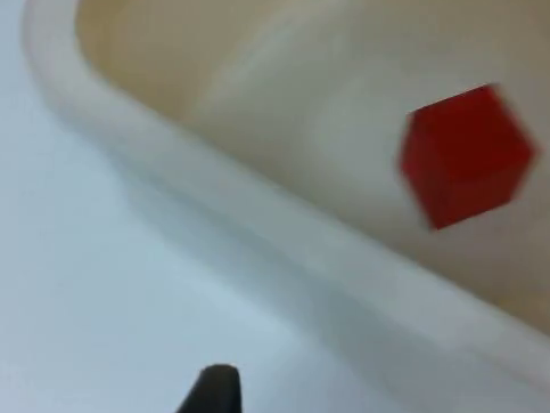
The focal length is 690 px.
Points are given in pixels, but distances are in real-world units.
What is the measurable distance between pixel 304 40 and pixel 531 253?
0.214m

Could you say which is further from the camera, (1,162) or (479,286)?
(1,162)

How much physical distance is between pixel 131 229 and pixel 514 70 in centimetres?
26.5

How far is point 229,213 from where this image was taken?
276mm

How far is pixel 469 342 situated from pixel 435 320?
1.4 cm

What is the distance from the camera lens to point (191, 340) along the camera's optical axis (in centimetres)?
38.4

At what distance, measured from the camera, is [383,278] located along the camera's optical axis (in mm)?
258

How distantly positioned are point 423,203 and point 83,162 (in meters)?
0.218

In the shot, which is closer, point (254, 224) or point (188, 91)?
point (254, 224)

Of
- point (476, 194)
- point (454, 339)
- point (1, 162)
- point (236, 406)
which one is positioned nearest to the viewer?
point (236, 406)

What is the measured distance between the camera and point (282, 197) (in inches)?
10.88

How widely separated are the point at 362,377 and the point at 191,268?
0.116 m

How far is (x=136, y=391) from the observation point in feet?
1.212

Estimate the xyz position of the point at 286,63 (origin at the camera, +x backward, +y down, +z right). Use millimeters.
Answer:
(-485, -99, 8)

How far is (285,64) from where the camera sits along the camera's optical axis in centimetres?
48.5

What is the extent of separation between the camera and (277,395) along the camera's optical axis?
14.37 inches

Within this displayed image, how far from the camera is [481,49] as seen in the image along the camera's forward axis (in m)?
0.465

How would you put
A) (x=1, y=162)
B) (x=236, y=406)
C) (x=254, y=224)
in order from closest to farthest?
(x=236, y=406)
(x=254, y=224)
(x=1, y=162)

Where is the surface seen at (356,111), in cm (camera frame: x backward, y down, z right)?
(-46.1, -6.3, 5.4)

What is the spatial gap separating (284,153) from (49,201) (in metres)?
0.151

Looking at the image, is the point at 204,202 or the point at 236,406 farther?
the point at 204,202

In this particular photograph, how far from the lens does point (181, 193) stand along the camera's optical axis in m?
0.285

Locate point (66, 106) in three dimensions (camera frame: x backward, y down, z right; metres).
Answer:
(-0.310, -0.044, -0.092)
